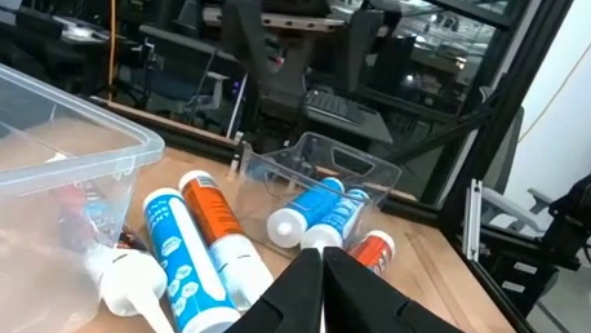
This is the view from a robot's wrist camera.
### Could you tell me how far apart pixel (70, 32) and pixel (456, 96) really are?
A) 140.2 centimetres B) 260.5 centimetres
B

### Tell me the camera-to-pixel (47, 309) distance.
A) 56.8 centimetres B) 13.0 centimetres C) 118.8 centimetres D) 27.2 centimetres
D

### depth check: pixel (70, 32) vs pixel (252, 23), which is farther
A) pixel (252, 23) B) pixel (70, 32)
B

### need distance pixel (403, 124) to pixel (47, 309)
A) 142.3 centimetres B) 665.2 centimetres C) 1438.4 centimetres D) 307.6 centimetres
D

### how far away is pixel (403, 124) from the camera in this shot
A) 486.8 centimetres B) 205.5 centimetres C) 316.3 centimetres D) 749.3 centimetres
C

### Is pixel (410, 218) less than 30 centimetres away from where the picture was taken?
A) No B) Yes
A

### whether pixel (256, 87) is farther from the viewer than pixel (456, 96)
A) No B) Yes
A

